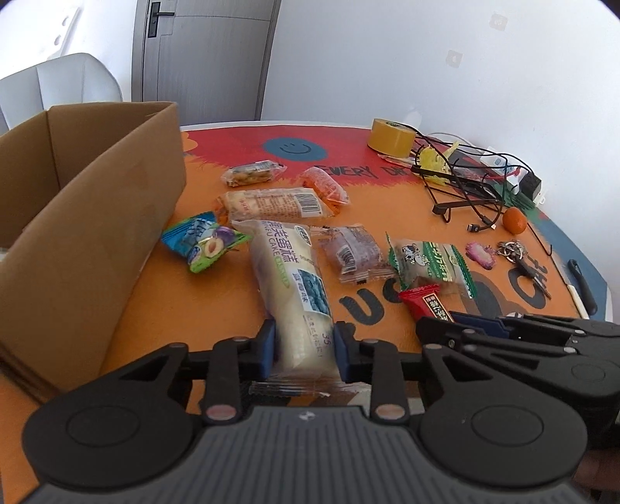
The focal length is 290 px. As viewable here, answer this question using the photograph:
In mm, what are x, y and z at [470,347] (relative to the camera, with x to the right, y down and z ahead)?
(79, 42, 118)

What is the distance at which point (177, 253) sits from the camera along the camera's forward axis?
0.669ft

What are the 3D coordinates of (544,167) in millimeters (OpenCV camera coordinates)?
(577, -224, 494)

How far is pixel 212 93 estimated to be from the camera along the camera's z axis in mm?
1542

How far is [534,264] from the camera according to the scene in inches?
12.32

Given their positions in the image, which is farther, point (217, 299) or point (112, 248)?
point (217, 299)

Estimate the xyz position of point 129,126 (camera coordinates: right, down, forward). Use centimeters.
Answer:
(-14.2, -10.7, 18.3)

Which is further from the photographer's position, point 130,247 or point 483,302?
point 483,302

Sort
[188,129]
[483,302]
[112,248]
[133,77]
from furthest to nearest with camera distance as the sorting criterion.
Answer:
[133,77] → [188,129] → [483,302] → [112,248]

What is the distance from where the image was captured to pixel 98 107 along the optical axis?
0.558 feet

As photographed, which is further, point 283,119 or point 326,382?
point 283,119

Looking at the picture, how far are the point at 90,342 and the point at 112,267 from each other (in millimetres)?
40

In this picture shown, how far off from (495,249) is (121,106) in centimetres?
42.7

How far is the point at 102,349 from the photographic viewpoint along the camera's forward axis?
11.2 centimetres

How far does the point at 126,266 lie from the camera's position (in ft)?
0.455

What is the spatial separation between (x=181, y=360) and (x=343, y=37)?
1.329 m

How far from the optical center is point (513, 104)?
20.20 inches

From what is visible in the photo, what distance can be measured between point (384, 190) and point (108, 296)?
0.322 metres

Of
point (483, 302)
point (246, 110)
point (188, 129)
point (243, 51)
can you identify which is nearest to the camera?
point (483, 302)

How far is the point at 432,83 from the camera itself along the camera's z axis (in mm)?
706

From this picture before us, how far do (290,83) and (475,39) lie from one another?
1103mm

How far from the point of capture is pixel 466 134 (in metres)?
0.668

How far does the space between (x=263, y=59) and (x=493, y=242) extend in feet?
5.995
